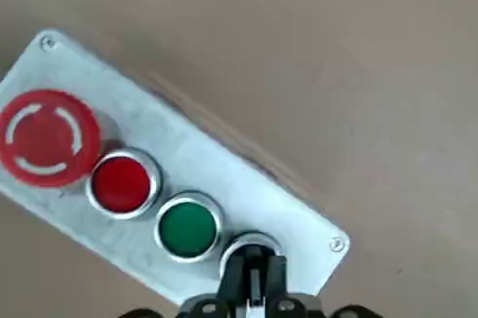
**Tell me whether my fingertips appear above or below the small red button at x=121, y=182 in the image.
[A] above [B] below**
B

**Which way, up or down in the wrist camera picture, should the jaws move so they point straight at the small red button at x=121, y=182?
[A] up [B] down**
A

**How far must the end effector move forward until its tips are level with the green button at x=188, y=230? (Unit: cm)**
0.5 centimetres.

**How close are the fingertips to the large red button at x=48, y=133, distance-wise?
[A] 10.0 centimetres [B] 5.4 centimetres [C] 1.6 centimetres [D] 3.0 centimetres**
A

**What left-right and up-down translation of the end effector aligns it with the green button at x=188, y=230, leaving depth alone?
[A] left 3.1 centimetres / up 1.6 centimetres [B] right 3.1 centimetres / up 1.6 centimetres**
A

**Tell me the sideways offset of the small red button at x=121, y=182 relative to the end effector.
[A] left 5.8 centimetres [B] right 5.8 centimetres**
A

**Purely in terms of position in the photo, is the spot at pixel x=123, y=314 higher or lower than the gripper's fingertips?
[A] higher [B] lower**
B

